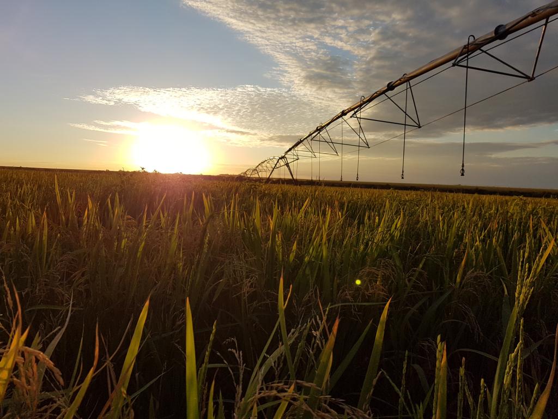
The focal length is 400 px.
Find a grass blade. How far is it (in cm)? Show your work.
Location: (373, 362)
Edges: (362, 409), (390, 298)
Apparent size = sqrt((390 - 362)**2 + (409 - 298)**2) = 114 px
Physical size ~ 20.0 cm
Distance from the camera = focal length * physical size / apparent size = 400 * 20.0 / 114 = 70.2 cm
